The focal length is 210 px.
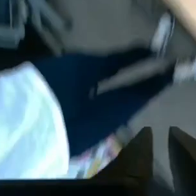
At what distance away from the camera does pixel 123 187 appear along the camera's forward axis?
34 millimetres

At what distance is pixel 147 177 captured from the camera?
0.207 ft

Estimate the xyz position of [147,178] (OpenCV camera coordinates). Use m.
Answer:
(0.016, 0.025, 0.064)

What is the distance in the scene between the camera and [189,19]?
317 millimetres

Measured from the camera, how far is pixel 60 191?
0.120 ft

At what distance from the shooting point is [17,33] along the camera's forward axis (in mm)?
1739

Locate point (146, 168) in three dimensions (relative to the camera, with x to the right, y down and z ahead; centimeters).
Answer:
(1.5, 2.2, 6.3)

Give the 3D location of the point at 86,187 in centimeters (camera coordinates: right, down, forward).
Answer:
(-0.2, 1.5, 3.6)

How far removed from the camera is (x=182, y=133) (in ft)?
0.29

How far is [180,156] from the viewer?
75mm

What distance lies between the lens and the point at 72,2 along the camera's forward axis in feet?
5.89

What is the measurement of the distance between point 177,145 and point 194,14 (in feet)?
0.98

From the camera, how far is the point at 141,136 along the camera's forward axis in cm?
8.9

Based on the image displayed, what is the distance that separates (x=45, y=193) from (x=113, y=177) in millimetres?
25
